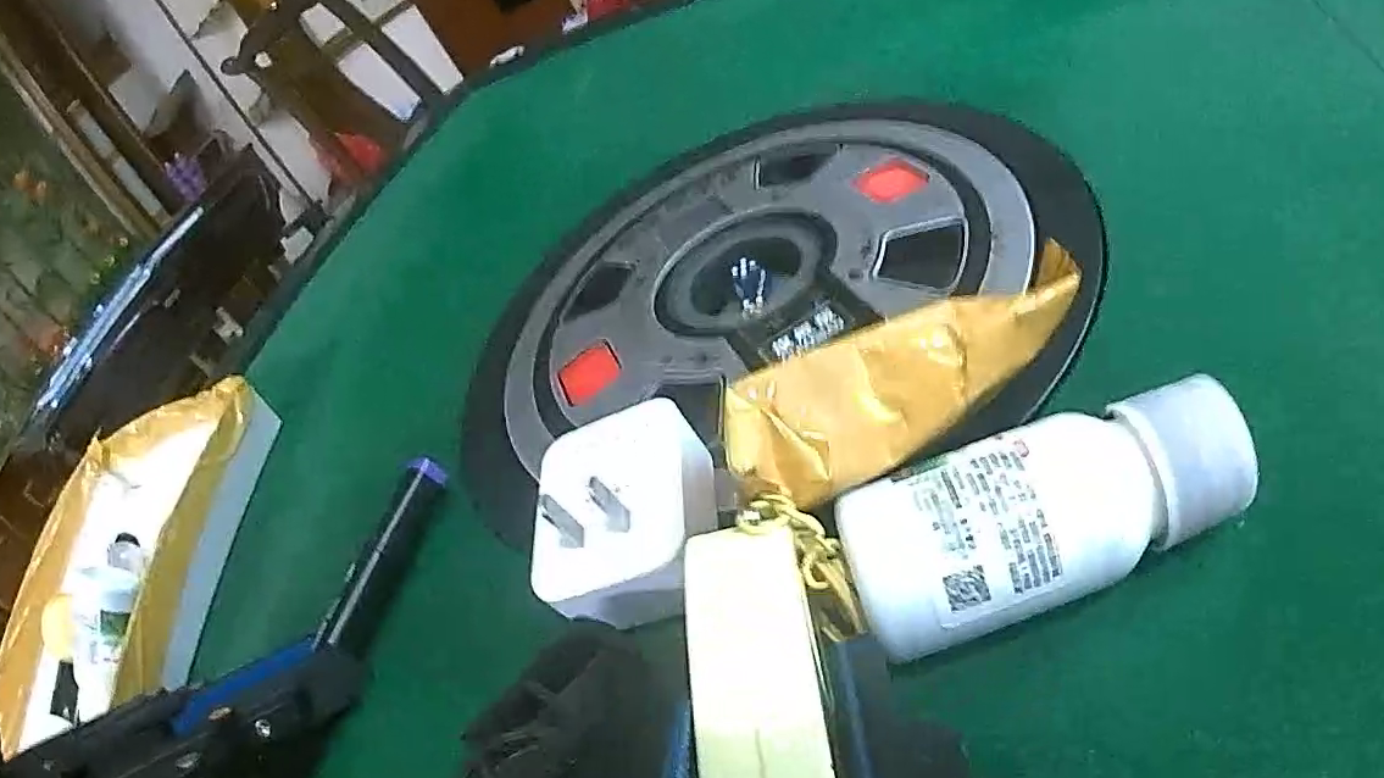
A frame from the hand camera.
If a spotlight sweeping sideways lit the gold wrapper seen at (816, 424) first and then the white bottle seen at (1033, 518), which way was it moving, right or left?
right

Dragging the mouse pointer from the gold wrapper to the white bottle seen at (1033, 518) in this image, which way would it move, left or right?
right

